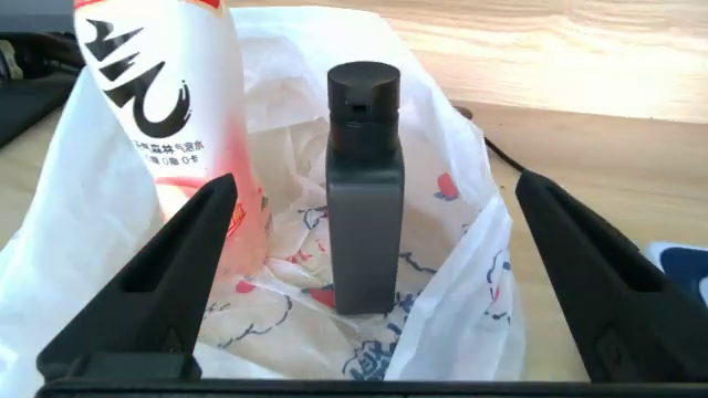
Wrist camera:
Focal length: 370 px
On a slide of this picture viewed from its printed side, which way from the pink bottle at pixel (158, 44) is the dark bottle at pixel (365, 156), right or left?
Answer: right
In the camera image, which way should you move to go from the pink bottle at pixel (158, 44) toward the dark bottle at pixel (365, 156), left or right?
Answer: right
